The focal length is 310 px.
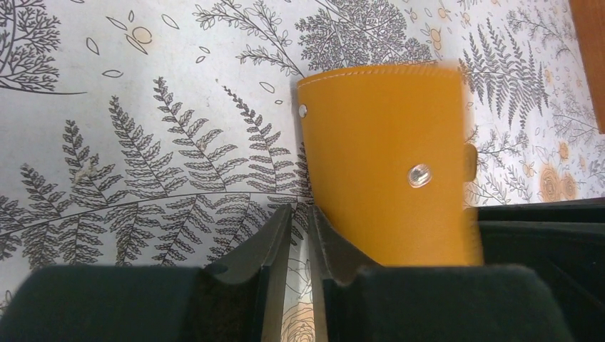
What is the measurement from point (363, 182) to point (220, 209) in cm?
6.5

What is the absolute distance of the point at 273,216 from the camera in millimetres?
128

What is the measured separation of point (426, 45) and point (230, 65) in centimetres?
15.4

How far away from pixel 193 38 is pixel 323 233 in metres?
0.11

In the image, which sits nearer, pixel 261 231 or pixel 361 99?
pixel 261 231

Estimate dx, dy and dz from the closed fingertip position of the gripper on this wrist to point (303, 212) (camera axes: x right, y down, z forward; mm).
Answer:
(2, 1, 9)

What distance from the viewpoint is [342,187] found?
0.463 feet

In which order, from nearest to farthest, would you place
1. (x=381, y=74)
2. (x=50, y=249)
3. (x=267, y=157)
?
1. (x=50, y=249)
2. (x=381, y=74)
3. (x=267, y=157)

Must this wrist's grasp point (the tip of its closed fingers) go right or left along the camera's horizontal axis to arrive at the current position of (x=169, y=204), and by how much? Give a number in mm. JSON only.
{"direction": "left", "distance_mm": 54}

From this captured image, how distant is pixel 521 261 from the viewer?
126 mm

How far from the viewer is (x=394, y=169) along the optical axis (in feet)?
0.43

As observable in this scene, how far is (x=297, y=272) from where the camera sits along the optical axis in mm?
153

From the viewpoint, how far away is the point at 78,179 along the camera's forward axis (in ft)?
0.37

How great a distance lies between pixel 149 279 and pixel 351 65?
177 millimetres

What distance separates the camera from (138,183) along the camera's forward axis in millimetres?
122

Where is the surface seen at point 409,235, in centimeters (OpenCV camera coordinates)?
(4.6, 2.7, 13.3)

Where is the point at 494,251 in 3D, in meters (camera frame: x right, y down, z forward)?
(0.083, 0.034, 0.133)

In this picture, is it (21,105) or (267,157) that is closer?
(21,105)

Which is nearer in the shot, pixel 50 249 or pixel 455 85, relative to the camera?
pixel 50 249

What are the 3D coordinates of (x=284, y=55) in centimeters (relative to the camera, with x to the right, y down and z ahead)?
(-1.1, -6.3, 16.2)

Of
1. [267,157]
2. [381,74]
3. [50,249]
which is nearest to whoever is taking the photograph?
[50,249]

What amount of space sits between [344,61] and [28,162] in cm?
15.6

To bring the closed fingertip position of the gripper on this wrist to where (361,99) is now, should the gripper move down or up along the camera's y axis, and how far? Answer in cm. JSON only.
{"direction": "up", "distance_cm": 5.1}

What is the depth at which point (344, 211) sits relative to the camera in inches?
5.61

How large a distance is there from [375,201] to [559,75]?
0.34m

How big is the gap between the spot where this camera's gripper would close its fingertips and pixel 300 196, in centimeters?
1.2

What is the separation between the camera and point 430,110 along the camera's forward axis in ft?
0.43
